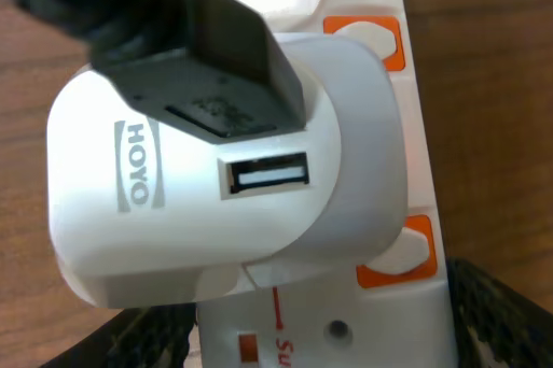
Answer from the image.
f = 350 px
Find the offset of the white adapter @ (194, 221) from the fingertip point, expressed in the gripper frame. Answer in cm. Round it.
Left by 2 centimetres; up by 4 centimetres; back by 2 centimetres.
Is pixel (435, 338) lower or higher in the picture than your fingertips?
Lower.
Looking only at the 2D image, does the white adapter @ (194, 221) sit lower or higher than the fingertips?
Higher.
